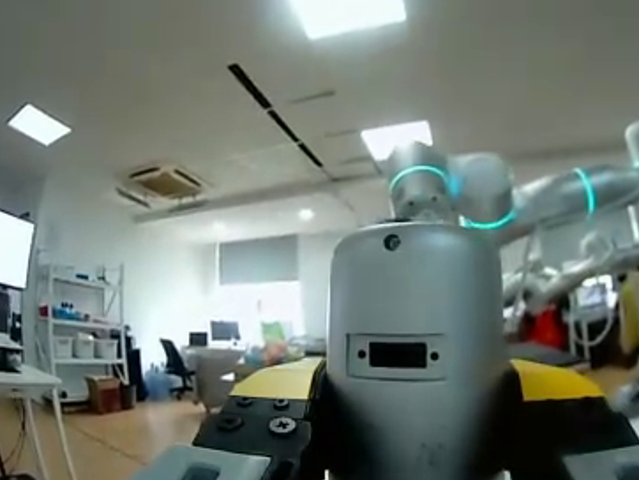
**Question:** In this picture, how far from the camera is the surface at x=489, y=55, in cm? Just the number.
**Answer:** 209.4

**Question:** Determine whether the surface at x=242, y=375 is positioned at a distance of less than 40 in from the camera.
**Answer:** No

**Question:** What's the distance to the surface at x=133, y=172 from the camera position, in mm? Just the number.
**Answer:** 3748

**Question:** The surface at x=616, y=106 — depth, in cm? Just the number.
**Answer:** 243.5

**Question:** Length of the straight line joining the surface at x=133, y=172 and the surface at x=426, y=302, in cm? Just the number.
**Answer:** 429.4

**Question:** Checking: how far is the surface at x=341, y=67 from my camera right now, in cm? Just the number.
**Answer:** 233.1

